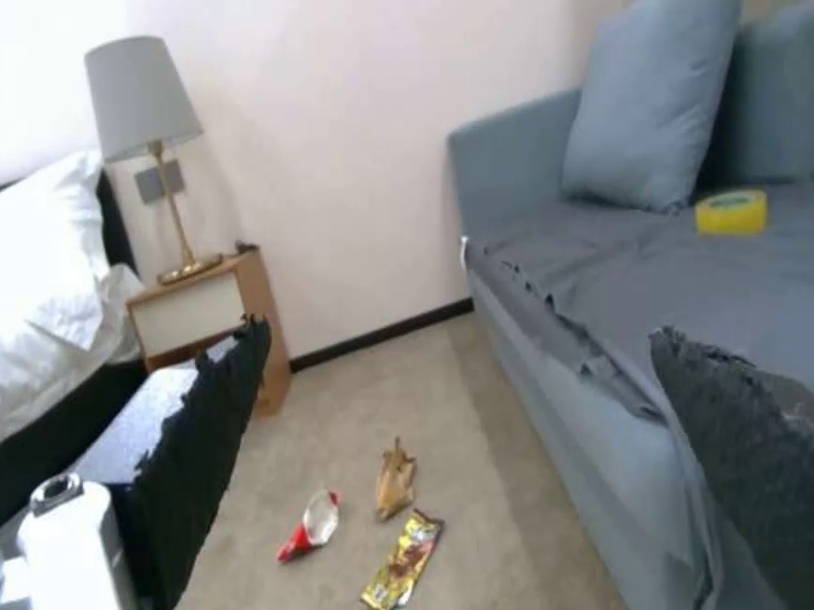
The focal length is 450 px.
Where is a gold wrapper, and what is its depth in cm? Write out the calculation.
Location: (389, 590)
Edges: (390, 554), (420, 573)
Size in the image = √((420 - 390)² + (573 - 554)²) = 36 px
Real size ≈ 7.0 cm
Depth = focal length × real size / size in the image = 450 × 7.0 / 36 = 87.5 cm
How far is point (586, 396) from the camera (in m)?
0.616
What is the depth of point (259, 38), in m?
1.724
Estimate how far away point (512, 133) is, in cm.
169.4
